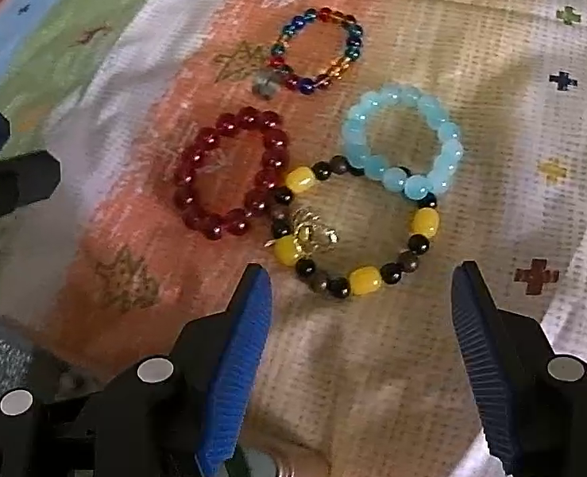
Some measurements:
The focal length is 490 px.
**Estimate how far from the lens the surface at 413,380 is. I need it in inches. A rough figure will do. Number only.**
8

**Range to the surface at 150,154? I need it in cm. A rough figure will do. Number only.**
27

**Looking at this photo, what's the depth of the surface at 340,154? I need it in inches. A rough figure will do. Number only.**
10

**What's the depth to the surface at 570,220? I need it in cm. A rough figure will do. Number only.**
20

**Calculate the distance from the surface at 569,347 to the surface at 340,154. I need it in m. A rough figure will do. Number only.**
0.15

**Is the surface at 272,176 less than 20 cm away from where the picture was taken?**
nope

